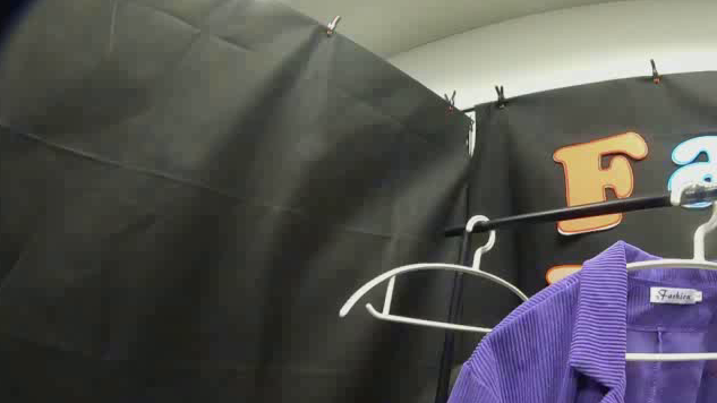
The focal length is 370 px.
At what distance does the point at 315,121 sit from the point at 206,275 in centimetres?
49.6

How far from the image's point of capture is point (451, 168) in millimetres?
1176

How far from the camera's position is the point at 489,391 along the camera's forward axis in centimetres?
22.7

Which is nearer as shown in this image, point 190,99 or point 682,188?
point 682,188

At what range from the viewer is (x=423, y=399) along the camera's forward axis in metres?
0.85

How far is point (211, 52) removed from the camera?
78.8cm

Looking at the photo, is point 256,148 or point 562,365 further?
point 256,148

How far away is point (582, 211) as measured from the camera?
35.8 centimetres

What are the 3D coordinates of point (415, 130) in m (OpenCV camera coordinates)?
(0.169, -0.256, 1.126)

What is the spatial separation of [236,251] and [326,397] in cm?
41.6

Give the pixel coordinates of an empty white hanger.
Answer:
[424,286]

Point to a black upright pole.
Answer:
[445,367]

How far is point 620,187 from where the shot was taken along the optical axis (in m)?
0.75

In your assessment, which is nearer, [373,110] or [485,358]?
[485,358]

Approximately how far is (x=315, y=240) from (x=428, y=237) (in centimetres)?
36.7

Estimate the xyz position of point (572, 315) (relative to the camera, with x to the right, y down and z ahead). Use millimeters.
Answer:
(170, 105, 242)

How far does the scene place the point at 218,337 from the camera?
25.63 inches

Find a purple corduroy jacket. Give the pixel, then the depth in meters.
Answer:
(539, 402), 0.216 meters

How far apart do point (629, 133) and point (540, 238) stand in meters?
0.44

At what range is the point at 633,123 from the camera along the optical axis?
0.79 m
